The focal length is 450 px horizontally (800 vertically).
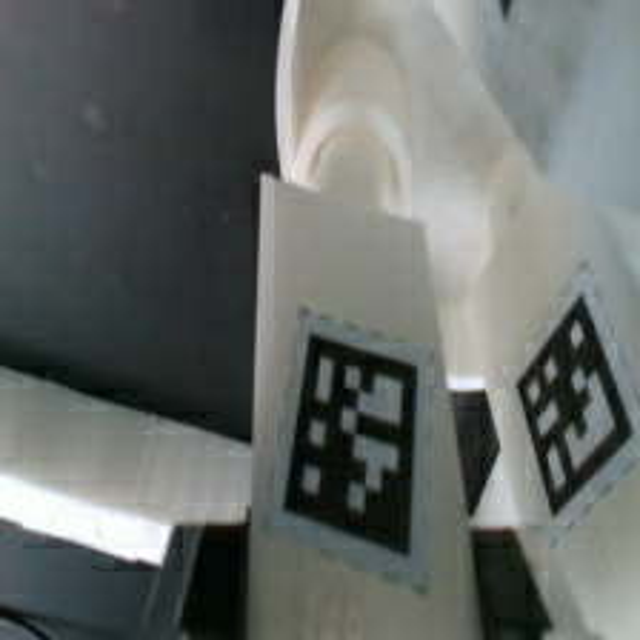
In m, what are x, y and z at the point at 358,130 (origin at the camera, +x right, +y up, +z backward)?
(0.009, 0.027, -0.116)

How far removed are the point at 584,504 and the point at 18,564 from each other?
303 mm

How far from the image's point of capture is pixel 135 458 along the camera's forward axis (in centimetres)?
19.7

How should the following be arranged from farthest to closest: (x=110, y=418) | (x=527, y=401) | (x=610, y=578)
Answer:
(x=110, y=418) → (x=527, y=401) → (x=610, y=578)

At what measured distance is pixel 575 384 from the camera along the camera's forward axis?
99 millimetres

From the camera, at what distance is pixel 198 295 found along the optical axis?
0.18 m

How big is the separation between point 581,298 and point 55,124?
162mm

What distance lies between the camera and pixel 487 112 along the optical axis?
5.30 inches

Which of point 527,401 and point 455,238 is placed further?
point 455,238

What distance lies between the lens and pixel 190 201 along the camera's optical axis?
0.16 meters

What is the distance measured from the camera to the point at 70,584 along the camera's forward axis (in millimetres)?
276

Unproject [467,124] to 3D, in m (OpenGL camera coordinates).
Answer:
(0.043, 0.032, -0.137)

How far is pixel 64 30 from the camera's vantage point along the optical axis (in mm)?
142

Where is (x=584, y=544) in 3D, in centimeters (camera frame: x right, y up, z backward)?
(5.4, -2.7, -9.4)

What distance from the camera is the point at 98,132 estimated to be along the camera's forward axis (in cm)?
15.5

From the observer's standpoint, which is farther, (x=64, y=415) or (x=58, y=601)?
(x=58, y=601)

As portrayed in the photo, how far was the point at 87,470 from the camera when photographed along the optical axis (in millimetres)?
191

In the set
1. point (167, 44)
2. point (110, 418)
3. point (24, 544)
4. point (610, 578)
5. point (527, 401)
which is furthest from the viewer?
point (24, 544)

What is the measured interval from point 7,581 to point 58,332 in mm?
151

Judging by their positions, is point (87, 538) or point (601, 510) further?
point (87, 538)

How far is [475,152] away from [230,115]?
7.9 centimetres

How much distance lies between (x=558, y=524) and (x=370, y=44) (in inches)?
3.34
